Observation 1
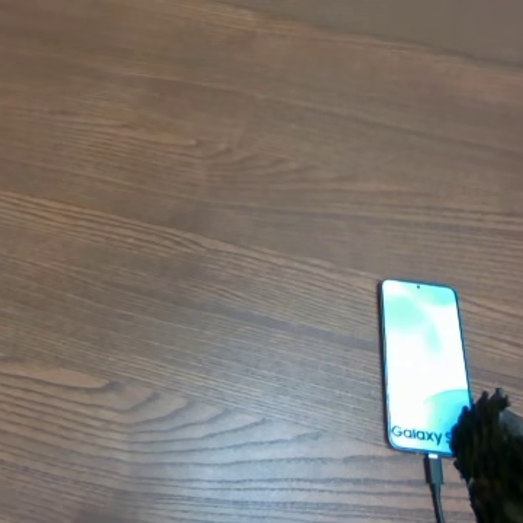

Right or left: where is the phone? right
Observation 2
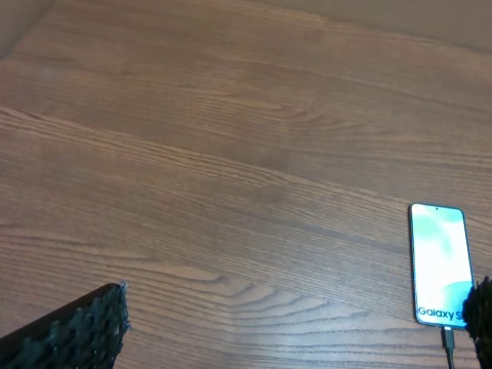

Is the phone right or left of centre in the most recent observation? right
